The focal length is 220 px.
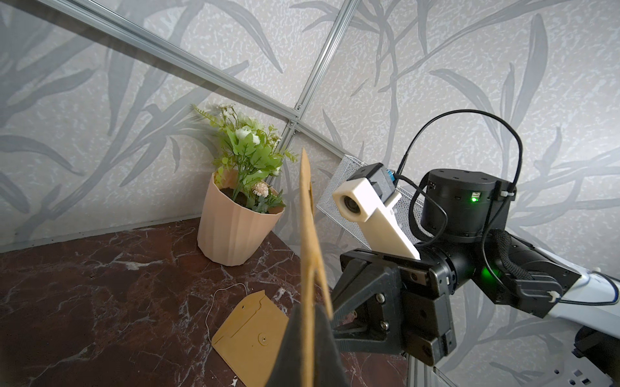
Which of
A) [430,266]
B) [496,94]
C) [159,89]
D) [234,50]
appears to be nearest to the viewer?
[430,266]

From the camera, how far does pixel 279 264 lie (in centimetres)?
68.4

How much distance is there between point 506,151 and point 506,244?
0.493 m

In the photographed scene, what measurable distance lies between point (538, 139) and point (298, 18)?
69.2 centimetres

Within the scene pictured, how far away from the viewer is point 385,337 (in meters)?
0.177

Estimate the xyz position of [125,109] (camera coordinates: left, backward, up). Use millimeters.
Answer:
(355, -419, 151)

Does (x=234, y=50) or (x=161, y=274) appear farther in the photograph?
(x=234, y=50)

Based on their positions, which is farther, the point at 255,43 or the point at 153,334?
the point at 255,43

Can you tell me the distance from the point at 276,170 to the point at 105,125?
345mm

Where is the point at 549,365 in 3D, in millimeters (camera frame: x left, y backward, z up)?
(-605, -544, -408)

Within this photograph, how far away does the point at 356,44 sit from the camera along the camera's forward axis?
731 mm

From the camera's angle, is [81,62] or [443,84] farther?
[443,84]

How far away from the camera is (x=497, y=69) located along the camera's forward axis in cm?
56.9

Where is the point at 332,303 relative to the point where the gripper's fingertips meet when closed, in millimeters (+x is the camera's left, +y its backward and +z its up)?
(-19, -81, -34)

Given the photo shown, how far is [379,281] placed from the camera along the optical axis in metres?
0.176

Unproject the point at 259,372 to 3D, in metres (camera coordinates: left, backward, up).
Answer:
(0.092, -0.405, -0.315)

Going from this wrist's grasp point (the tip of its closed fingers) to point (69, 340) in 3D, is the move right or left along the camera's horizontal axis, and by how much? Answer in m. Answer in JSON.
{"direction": "left", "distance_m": 0.345}

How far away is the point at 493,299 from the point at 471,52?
0.645 metres

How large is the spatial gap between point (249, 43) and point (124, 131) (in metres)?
0.339

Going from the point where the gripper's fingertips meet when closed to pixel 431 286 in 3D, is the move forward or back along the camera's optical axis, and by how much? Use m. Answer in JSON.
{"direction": "forward", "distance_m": 0.075}

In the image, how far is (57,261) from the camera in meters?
0.384

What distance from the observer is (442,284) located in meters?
0.167

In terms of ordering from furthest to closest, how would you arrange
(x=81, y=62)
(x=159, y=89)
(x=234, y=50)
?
(x=234, y=50) → (x=159, y=89) → (x=81, y=62)

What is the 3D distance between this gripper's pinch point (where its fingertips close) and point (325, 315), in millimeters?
13

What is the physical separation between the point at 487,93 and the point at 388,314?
0.672 metres

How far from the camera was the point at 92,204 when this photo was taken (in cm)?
45.9

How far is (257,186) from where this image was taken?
0.589 m
